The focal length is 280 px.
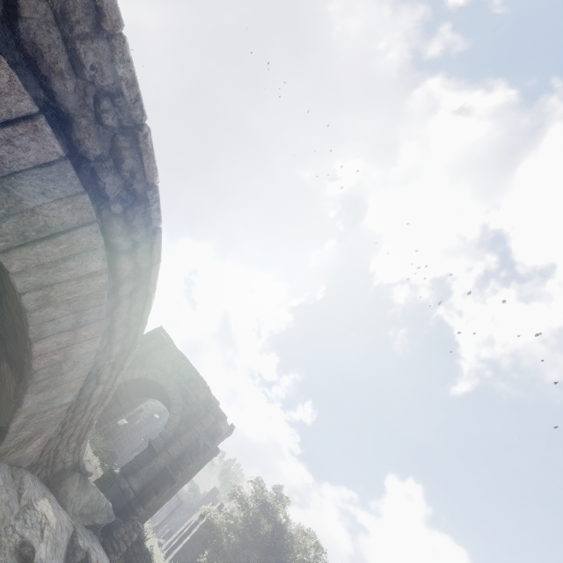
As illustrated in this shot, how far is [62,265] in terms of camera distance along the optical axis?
3121mm

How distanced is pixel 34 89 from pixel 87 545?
33.3 ft

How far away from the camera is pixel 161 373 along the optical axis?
1587 cm

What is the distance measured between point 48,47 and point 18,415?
515cm

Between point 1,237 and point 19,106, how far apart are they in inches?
46.3

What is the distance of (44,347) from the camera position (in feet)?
12.5

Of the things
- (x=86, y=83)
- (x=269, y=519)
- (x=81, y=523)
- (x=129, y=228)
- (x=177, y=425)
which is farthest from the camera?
(x=269, y=519)

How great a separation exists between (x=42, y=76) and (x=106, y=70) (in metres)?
0.44

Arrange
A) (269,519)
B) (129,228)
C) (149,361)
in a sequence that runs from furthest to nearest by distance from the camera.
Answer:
1. (269,519)
2. (149,361)
3. (129,228)

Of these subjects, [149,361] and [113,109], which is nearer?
[113,109]

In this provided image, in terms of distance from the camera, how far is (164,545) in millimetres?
31719

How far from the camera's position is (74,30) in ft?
6.42

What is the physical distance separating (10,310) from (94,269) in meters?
1.70

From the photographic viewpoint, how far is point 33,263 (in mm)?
2883

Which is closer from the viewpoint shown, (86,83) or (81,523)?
(86,83)

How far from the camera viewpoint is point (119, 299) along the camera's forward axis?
427cm

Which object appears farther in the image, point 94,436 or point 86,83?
point 94,436

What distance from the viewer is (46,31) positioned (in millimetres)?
1871

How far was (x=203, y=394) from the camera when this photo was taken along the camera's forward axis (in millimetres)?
15844

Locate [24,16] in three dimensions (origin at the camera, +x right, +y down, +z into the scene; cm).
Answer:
(-161, -166, 176)

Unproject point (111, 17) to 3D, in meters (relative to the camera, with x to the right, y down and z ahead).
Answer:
(-1.21, -1.88, 2.00)

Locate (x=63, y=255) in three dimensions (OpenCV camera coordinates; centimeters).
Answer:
(-236, -28, 305)

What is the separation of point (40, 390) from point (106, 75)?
15.2ft
